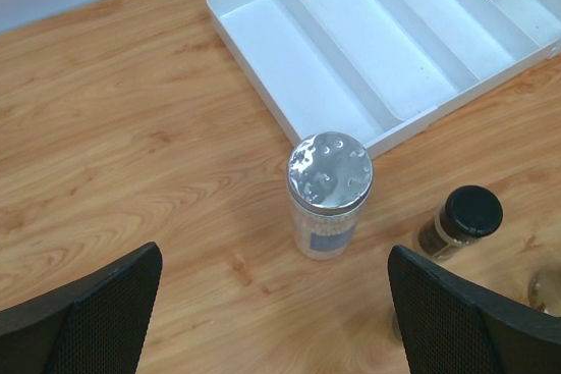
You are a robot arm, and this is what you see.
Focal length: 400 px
forward gap from the fingertips along the gripper's pointing direction to the grey-lidded jar at (329,165): 0.11 metres
the medium black-lidded jar at (469,216) left/right of gripper: right
the white divided plastic tray at (366,46) left-right relation to gripper: right
forward reach from the fingertips to the medium black-lidded jar at (469,216): 0.10 metres
the grey-lidded jar at (329,165) sideways correction: 0.04 metres to the right
remaining stroke from fingertips to the white divided plastic tray at (366,46): 0.37 metres
